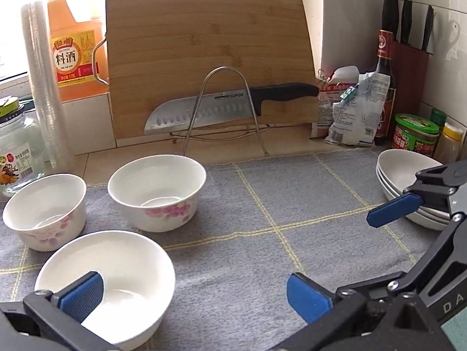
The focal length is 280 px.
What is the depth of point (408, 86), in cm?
43.3
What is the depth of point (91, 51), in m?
0.41
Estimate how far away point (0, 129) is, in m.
0.34
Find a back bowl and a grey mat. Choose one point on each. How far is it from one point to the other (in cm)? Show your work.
Back bowl: at (157, 192), depth ≈ 35.7 cm
Grey mat: at (275, 264), depth ≈ 27.4 cm
Gap across the image ≈ 15.0 cm
Depth gap = 35.7 - 27.4 = 8.3 cm
Total distance = √(gap across the image² + depth gap²) = √(15.0² + 8.3²) = 17.1 cm
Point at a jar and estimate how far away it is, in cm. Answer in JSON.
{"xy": [9, 150], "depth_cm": 35.5}
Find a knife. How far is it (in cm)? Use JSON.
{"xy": [229, 108], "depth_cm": 41.6}
